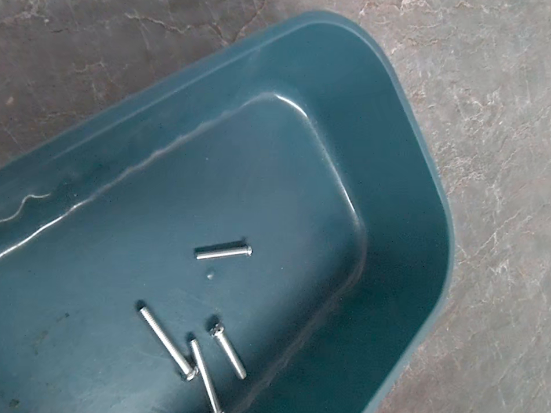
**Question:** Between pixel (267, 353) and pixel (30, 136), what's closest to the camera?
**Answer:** Weighing pixel (267, 353) against pixel (30, 136) for camera distance, the nearer is pixel (30, 136).

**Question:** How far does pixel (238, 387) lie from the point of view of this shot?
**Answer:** Measured from the camera, pixel (238, 387) is 8.2 inches away.

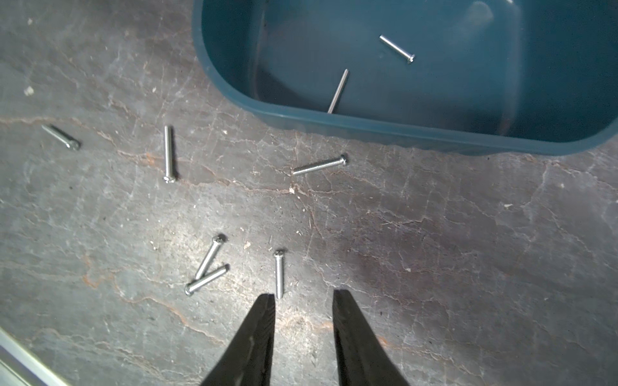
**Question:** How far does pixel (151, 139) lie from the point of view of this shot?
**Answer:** Measured from the camera, pixel (151, 139) is 7.2 inches away.

